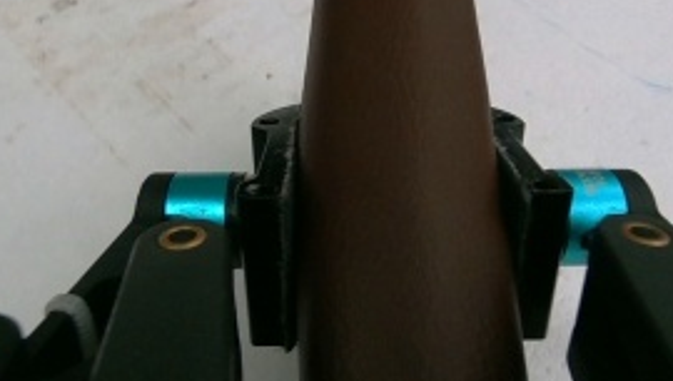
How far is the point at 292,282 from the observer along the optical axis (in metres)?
0.09

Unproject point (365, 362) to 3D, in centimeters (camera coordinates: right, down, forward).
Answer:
(0.4, 2.4, 7.5)

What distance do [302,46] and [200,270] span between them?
0.14 meters

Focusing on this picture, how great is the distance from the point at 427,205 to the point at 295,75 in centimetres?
11.4

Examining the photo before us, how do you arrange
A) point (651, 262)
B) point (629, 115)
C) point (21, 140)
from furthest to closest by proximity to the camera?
point (629, 115), point (21, 140), point (651, 262)

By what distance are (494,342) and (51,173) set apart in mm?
139

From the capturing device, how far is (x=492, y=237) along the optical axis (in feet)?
0.28

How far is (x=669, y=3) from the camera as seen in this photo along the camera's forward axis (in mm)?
220

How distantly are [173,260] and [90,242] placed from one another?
9.2cm

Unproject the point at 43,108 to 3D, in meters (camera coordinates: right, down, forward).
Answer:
(-0.094, -0.027, 0.173)

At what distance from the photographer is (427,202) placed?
0.09m

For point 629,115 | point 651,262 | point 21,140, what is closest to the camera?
point 651,262

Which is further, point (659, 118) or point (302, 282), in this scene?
point (659, 118)

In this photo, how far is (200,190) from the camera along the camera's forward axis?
9.0 cm

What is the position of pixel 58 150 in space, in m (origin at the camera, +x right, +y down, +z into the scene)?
(-0.085, -0.012, 0.166)

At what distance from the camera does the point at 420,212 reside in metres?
0.08

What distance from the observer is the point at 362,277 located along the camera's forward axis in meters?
0.08

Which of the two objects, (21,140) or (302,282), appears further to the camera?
(21,140)

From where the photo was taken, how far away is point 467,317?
0.254 ft

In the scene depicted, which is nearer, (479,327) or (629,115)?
(479,327)

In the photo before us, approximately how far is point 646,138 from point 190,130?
0.500 feet

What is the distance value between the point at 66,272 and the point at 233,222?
8.3 cm

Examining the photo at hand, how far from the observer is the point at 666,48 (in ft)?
0.68
